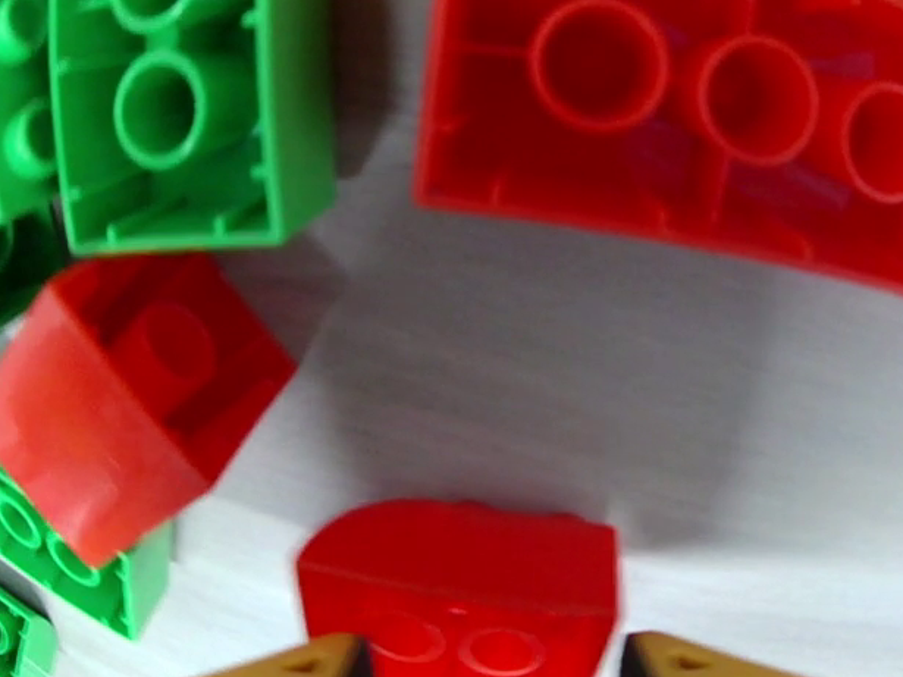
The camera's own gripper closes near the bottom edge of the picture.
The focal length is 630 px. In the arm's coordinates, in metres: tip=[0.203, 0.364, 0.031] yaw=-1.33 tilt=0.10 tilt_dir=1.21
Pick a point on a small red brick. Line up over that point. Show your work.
Small red brick: pixel (460, 607)
Spot straight below the gripper: (521, 665)
Error right in the image ≈ -0.008 m
Error up in the image ≈ 0.016 m
Image right, in the arm's axes = (cos(yaw), sin(yaw)) = (cos(-1.33), sin(-1.33)) = (0.238, -0.971)
Image up, in the arm's axes = (-sin(yaw), cos(yaw)) = (0.971, 0.238)
Move = error right · image right + error up · image up = -0.008 · (0.238, -0.971) + 0.016 · (0.971, 0.238) = (0.014, 0.012) m
Goal = tip + move = (0.203, 0.364) + (0.014, 0.012) = (0.217, 0.376) m
Length of the move = √(0.014² + 0.012²) = 0.018 m
Lined up to begin with (within 0.02 m)? 0.018 < 0.02, so yes
